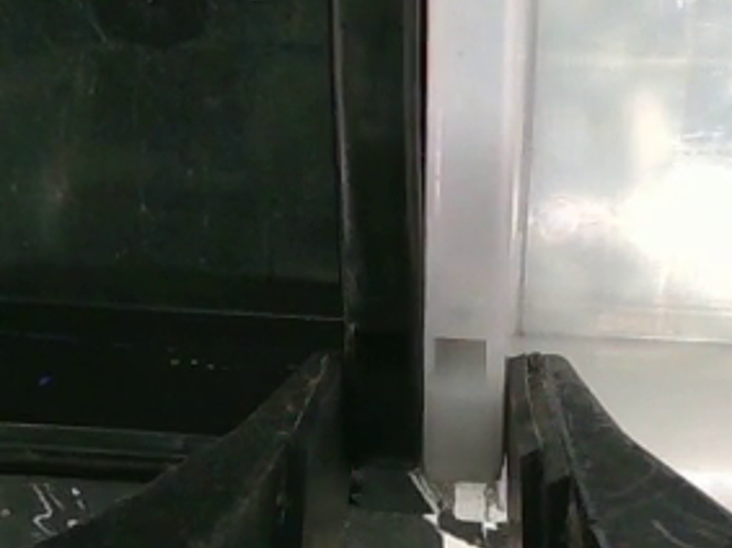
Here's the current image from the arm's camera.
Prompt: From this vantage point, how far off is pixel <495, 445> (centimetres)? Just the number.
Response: 13.9

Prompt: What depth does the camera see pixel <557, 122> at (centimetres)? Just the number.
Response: 18.7

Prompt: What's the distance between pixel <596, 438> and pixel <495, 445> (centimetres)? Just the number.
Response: 3.6

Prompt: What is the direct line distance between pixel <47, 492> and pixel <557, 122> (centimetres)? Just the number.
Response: 14.6

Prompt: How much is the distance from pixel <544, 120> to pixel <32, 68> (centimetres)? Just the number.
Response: 9.9

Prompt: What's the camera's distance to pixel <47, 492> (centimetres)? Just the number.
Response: 24.5

